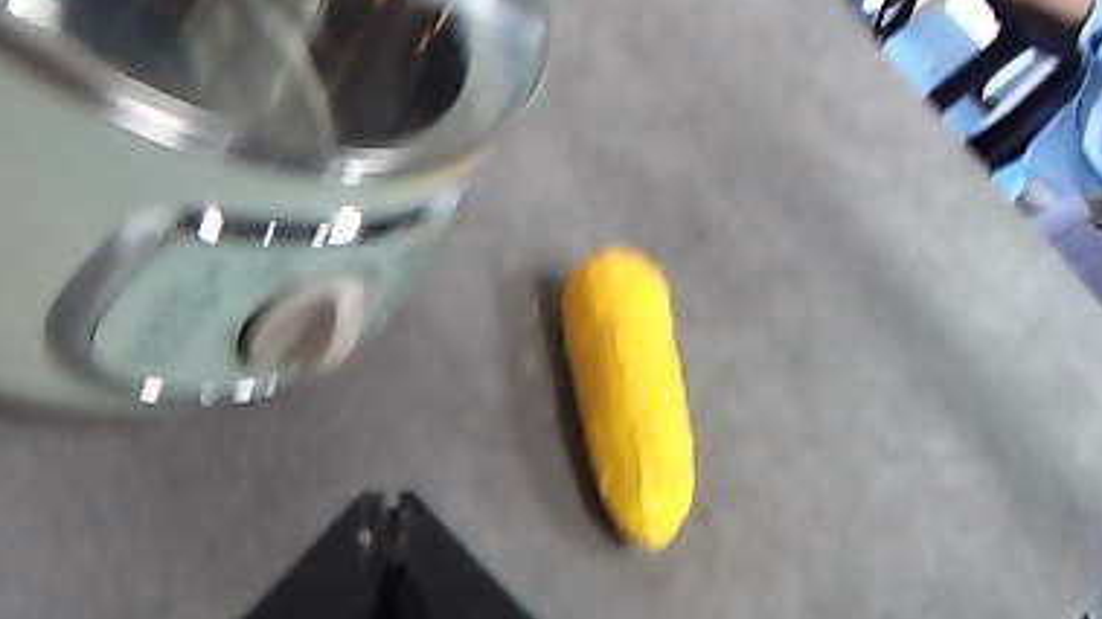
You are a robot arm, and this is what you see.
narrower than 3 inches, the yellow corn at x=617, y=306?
Yes
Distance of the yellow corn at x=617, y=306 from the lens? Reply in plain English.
Relative to the camera, the yellow corn at x=617, y=306 sits at a depth of 535 millimeters.
